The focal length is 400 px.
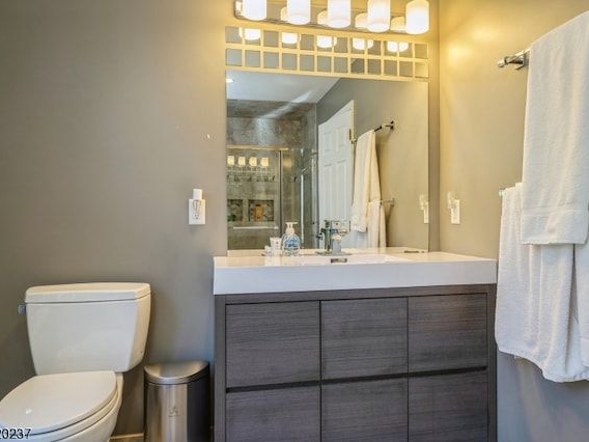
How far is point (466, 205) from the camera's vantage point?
6.37 feet

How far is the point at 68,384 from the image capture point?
4.95ft

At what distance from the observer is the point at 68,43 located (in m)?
1.88

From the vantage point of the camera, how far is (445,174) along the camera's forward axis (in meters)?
2.13

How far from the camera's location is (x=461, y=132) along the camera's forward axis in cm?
197

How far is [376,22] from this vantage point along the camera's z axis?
199 centimetres

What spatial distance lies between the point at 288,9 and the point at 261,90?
39 centimetres

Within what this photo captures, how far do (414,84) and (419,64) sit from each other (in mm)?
112

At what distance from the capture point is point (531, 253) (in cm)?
139

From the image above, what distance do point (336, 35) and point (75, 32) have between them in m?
1.25

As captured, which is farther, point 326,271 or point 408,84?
point 408,84

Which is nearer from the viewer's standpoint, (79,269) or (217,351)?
(217,351)

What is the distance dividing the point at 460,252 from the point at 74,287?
1794 millimetres

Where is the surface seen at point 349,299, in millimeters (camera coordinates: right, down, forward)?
(222, 312, 1594)

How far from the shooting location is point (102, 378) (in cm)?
156

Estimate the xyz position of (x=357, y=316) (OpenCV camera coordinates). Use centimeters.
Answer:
(25, 38, 160)

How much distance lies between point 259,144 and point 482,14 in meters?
1.19

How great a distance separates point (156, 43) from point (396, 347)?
176 centimetres

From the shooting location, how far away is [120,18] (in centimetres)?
191

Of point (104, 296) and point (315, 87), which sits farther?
point (315, 87)

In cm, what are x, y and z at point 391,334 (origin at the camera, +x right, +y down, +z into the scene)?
(39, 46, 162)
